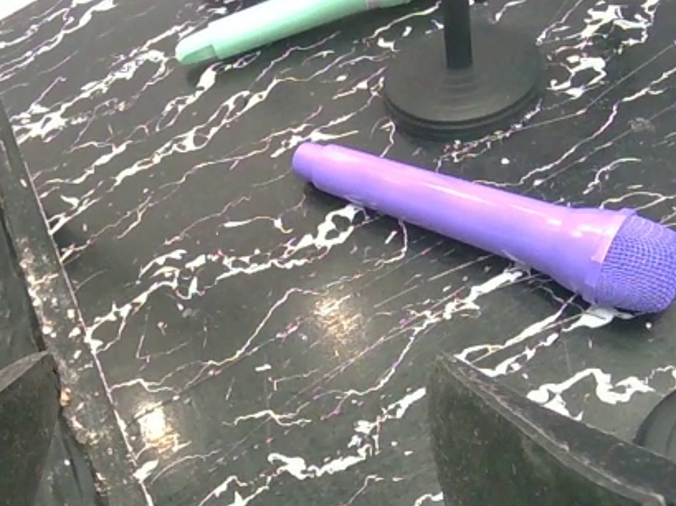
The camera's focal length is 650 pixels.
left/right shift for the plain purple microphone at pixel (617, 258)	right: 18 centimeters
fingers to the plain purple microphone forward along the gripper's axis	12 centimeters
